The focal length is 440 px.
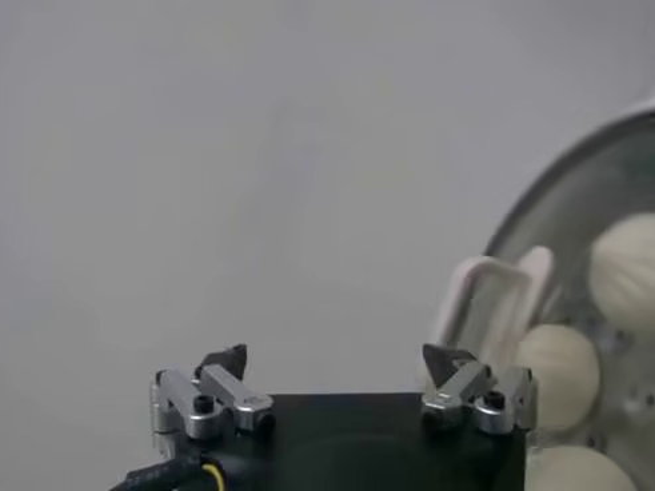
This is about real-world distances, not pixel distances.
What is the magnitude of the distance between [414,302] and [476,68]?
32.6cm

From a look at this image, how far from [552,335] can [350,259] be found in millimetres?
296

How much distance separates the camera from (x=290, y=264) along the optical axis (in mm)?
578

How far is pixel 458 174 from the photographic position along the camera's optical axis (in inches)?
23.37

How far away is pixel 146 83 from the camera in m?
0.576

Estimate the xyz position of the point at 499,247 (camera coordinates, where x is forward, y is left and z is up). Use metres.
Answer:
(0.377, -0.146, -0.002)

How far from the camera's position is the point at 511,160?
1.964ft

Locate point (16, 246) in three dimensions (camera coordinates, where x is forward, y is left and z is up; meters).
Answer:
(0.569, 0.418, -0.001)

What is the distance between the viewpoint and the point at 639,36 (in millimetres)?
623

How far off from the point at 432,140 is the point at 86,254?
488mm

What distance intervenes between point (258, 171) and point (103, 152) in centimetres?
21.1

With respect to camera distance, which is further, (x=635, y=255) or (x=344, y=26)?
(x=344, y=26)

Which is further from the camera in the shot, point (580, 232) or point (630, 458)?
point (580, 232)

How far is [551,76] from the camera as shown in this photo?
60.8cm

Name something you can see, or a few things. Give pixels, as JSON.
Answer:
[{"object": "handle", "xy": [496, 306]}]

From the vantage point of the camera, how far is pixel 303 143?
1.908ft

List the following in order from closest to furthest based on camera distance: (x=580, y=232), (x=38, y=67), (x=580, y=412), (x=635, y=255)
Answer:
1. (x=635, y=255)
2. (x=580, y=412)
3. (x=580, y=232)
4. (x=38, y=67)

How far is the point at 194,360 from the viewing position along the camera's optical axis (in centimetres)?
57.0
